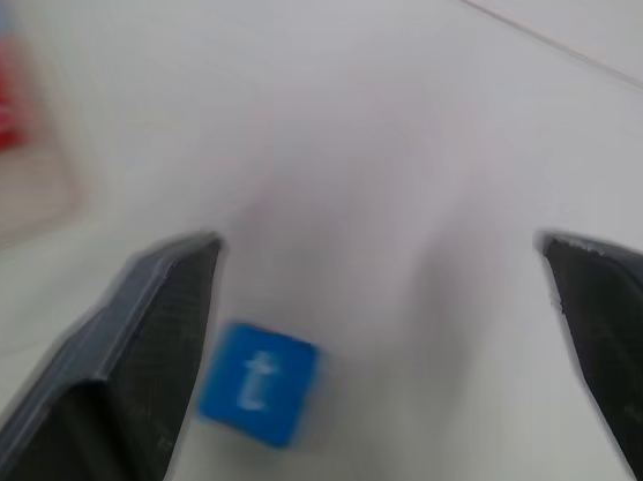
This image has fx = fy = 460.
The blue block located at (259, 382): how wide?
Somewhere near 28 mm.
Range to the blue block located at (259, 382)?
Roughly 126 mm from the viewpoint.
